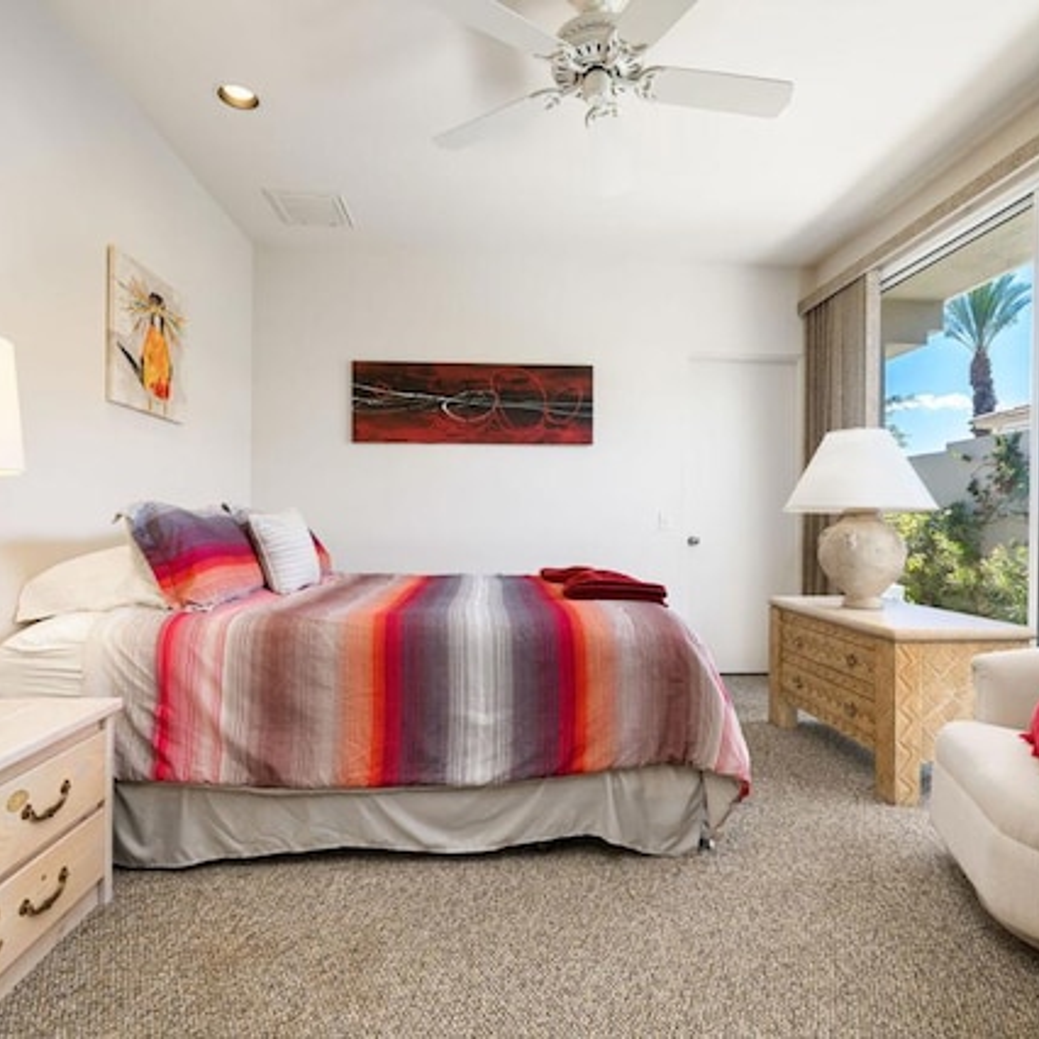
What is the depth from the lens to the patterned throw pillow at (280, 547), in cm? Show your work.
Edge pixels: (271, 512), (299, 591)
True size parallel to the image plane ≈ 32.0 cm
Size in the image = √((299 - 271)² + (591 - 512)²) = 84 px
Focal length ≈ 630 px
Distance from the camera = focal length · true size / size in the image = 630 · 32.0 / 84 = 240.0 cm
